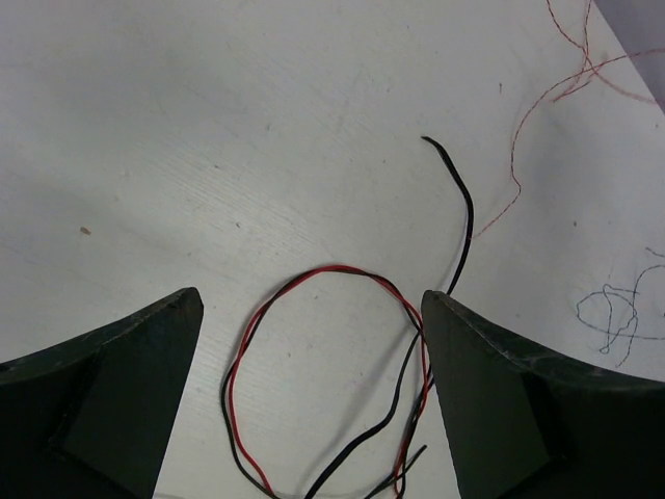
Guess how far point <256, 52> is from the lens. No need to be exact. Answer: 0.31 m
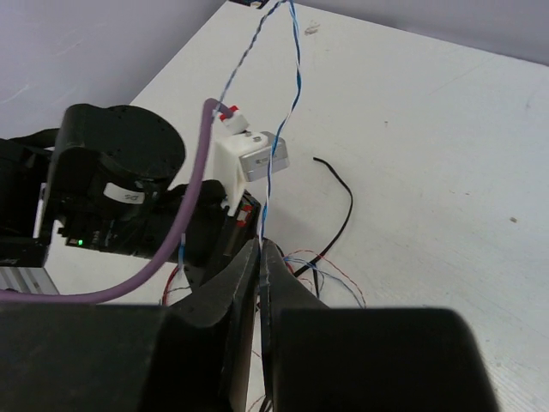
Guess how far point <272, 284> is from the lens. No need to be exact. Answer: 0.09 m
